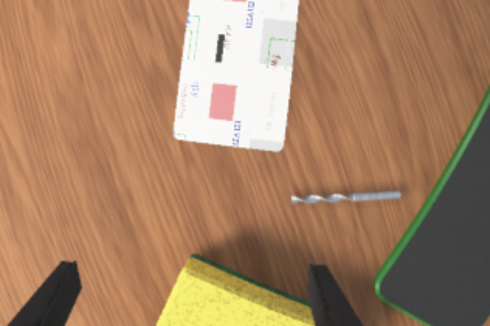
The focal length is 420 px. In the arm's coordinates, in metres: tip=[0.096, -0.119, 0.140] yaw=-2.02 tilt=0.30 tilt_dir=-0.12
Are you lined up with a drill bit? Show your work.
Drill bit: at (349, 196)
Spot straight below the gripper: (225, 211)
Offset right in the picture ≈ 0.061 m
Offset up in the picture ≈ 0.007 m
Picture right, in the arm's axes = (cos(yaw), sin(yaw)) = (cos(-2.02), sin(-2.02)) = (-0.434, -0.901)
Picture up, in the arm's axes = (-sin(yaw), cos(yaw)) = (0.901, -0.434)
Move = offset right × picture right + offset up × picture up = 0.061 × (-0.434, -0.901) + 0.007 × (0.901, -0.434) = (-0.020, -0.058) m
Goal = tip + move = (0.096, -0.119) + (-0.020, -0.058) = (0.076, -0.177) m
Distance to move = √((-0.020)² + (-0.058)²) = 0.061 m
Lined up (within 0.02 m)? 0.061 ≥ 0.02, so no
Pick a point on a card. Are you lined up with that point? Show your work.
Card: at (238, 61)
Spot straight below the gripper: (225, 211)
Offset right in the picture ≈ 0.006 m
Offset up in the picture ≈ 0.073 m
Picture right, in the arm's axes = (cos(yaw), sin(yaw)) = (cos(-2.02), sin(-2.02)) = (-0.434, -0.901)
Picture up, in the arm's axes = (-sin(yaw), cos(yaw)) = (0.901, -0.434)
Move = offset right × picture right + offset up × picture up = 0.006 × (-0.434, -0.901) + 0.073 × (0.901, -0.434) = (0.063, -0.037) m
Goal = tip + move = (0.096, -0.119) + (0.063, -0.037) = (0.159, -0.156) m
Distance to move = √(0.063² + (-0.037)²) = 0.073 m
Lined up (within 0.02 m)? 0.073 ≥ 0.02, so no
